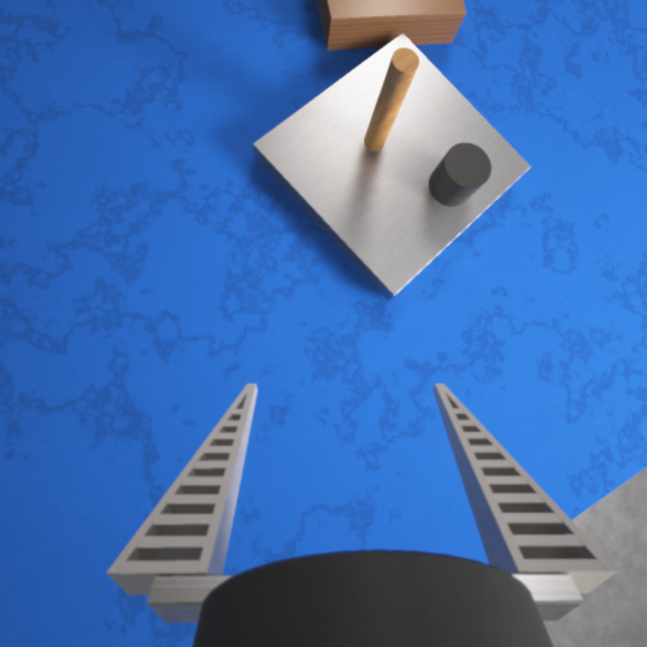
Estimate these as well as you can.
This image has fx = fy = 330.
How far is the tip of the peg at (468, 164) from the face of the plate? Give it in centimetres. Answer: about 3 cm
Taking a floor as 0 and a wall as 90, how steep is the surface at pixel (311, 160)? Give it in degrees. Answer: about 0°
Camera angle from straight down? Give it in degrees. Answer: about 10°
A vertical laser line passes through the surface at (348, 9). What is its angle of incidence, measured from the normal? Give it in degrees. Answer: about 0°
